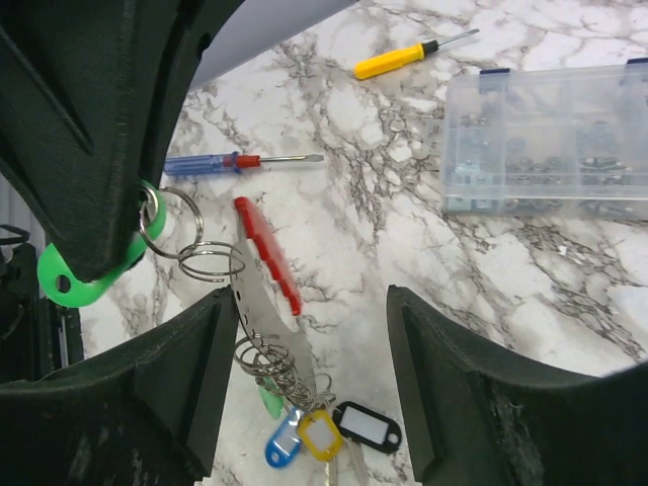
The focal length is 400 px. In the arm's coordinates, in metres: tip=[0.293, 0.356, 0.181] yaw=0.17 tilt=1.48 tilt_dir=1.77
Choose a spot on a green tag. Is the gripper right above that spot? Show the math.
Green tag: at (76, 291)
Where the gripper would land: (371, 402)
Offset right in the image ≈ -0.064 m
Offset up in the image ≈ -0.011 m, after correcting for the viewing angle (in raw pixels, the point is above the landing spot)
Image right, in the arm's axes = (cos(yaw), sin(yaw)) = (cos(0.17), sin(0.17)) = (0.986, 0.169)
Image up, in the arm's axes = (-sin(yaw), cos(yaw)) = (-0.169, 0.986)
Move = offset right × image right + offset up × image up = -0.064 × (0.986, 0.169) + (-0.011) × (-0.169, 0.986) = (-0.061, -0.022) m
Goal = tip + move = (0.293, 0.356) + (-0.061, -0.022) = (0.232, 0.334) m
Length of the move = √((-0.061)² + (-0.022)²) = 0.065 m
Lined up (within 0.02 m)? 0.065 ≥ 0.02, so no
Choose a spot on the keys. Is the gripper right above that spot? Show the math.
Keys: at (316, 432)
Where the gripper would land: (371, 402)
Offset right in the image ≈ -0.035 m
Offset up in the image ≈ -0.022 m
Image right, in the arm's axes = (cos(yaw), sin(yaw)) = (cos(0.17), sin(0.17)) = (0.986, 0.169)
Image up, in the arm's axes = (-sin(yaw), cos(yaw)) = (-0.169, 0.986)
Move = offset right × image right + offset up × image up = -0.035 × (0.986, 0.169) + (-0.022) × (-0.169, 0.986) = (-0.031, -0.028) m
Goal = tip + move = (0.293, 0.356) + (-0.031, -0.028) = (0.262, 0.328) m
Length of the move = √((-0.031)² + (-0.028)²) = 0.042 m
Lined up (within 0.02 m)? 0.042 ≥ 0.02, so no
